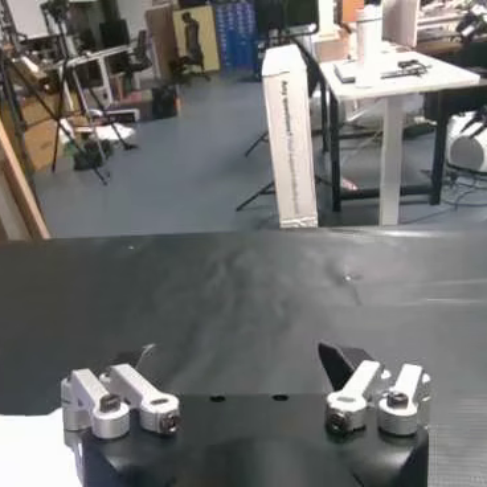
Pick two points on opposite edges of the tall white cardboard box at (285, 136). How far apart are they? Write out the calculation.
Actual size: about 11.5 cm
Edge pixels: (269, 138), (311, 135)
Size in the image = sqrt((311 - 269)^2 + (138 - 135)^2) = 42 px
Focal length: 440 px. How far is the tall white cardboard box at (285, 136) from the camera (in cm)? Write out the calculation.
Distance from the camera = focal length * actual size / size in the image = 440 * 11.5 / 42 = 120.5 cm
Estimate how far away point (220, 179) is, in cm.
306.0
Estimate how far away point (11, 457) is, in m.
0.33
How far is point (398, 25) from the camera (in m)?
2.08
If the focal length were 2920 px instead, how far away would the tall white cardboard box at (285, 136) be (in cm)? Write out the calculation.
Distance from the camera = focal length * actual size / size in the image = 2920 * 11.5 / 42 = 799.5 cm
